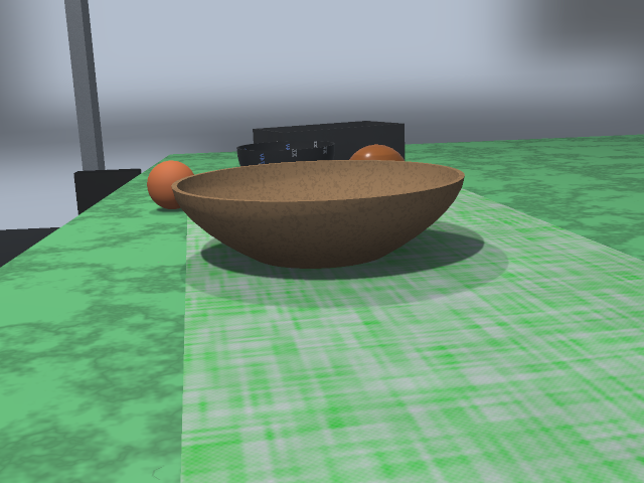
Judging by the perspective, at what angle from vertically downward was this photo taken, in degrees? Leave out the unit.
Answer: 77
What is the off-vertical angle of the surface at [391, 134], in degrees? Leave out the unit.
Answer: 0
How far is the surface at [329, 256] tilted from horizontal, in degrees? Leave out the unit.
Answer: 36
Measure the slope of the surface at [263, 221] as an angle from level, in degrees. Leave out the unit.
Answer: 60
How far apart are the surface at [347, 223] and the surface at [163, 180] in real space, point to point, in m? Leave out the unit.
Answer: 0.31
